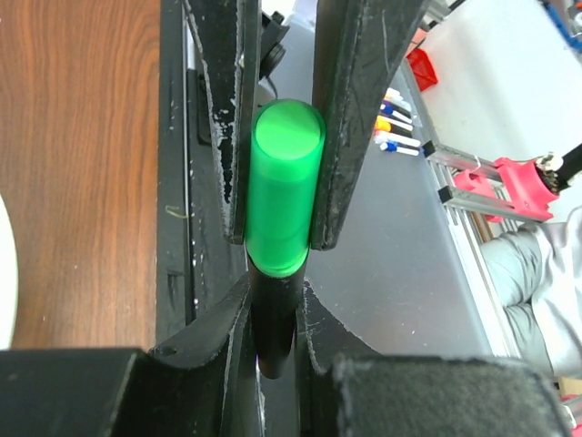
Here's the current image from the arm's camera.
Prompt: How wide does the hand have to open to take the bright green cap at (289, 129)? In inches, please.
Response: 0.5 inches

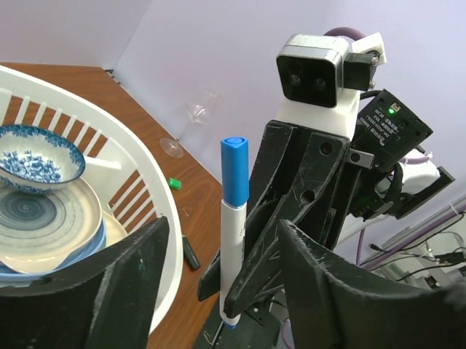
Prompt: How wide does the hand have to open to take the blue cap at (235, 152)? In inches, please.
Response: 0.5 inches

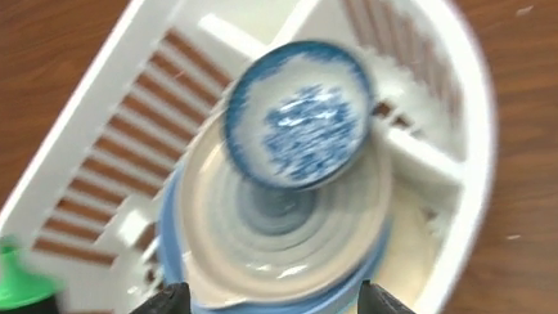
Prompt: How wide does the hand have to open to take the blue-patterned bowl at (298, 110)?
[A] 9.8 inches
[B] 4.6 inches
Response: B

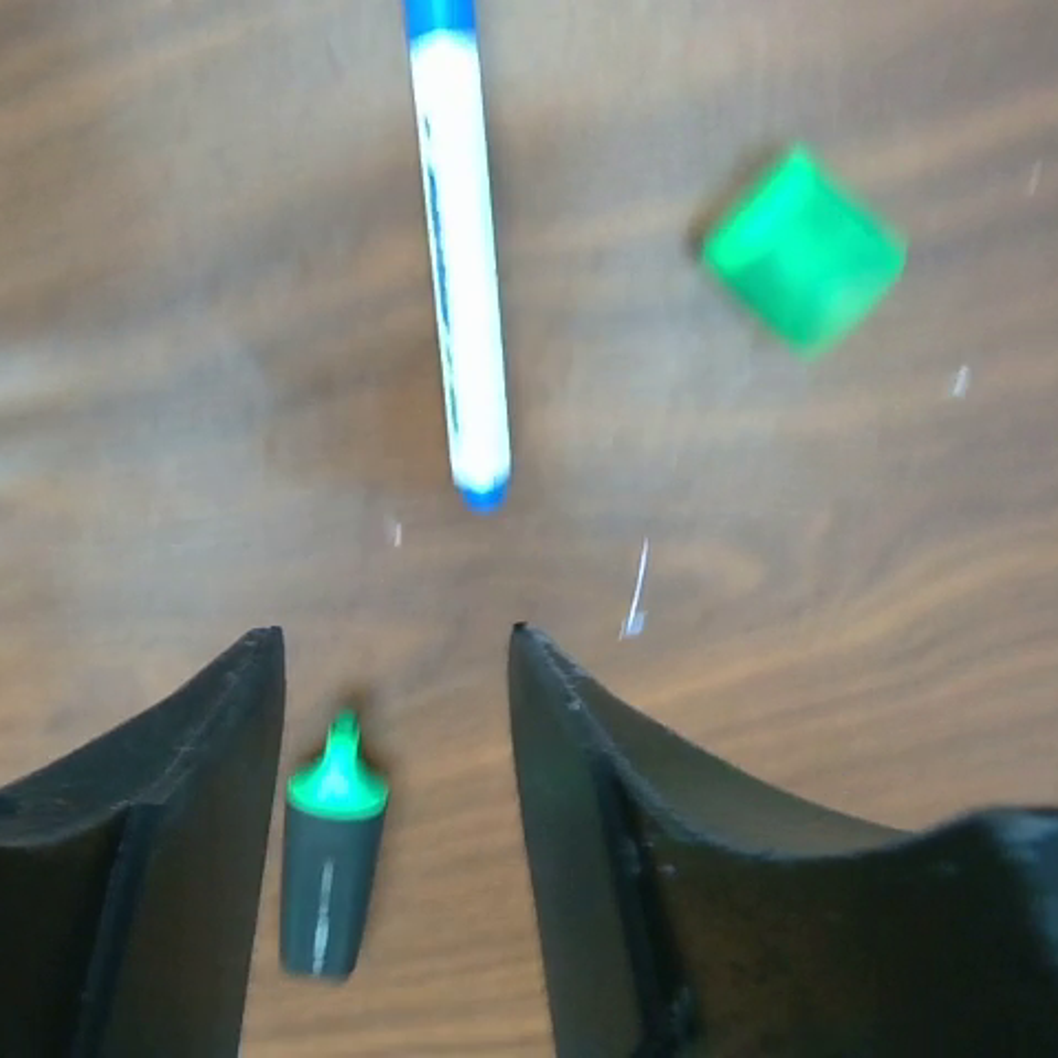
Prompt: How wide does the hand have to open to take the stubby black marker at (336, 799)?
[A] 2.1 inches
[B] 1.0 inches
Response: B

